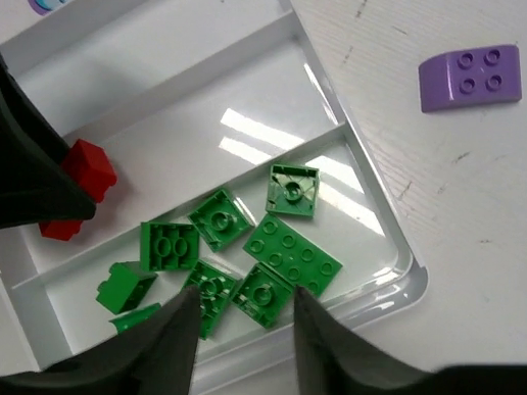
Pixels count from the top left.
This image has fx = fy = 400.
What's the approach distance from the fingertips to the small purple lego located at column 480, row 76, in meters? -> 0.165 m
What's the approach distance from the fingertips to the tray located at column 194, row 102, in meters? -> 0.189 m
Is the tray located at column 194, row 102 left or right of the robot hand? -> left
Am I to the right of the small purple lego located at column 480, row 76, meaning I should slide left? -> no
